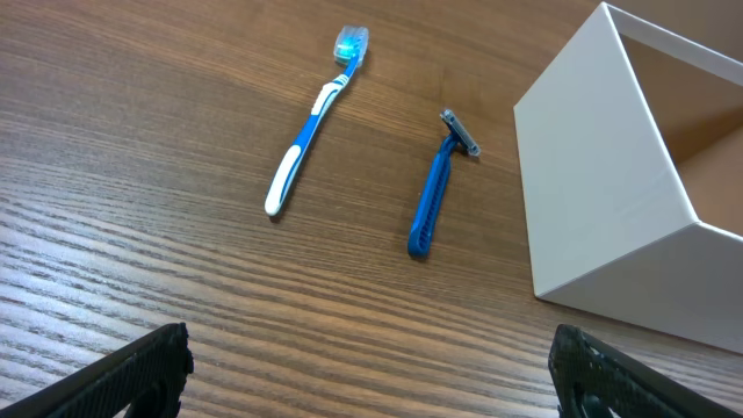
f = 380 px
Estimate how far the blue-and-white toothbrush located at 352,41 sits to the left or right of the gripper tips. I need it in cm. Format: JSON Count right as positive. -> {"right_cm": -1.6}
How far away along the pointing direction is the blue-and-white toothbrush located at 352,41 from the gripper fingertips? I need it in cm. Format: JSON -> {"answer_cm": 25.9}
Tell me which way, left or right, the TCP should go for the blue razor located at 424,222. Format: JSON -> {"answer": "right"}
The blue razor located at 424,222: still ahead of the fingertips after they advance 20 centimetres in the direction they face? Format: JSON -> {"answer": false}
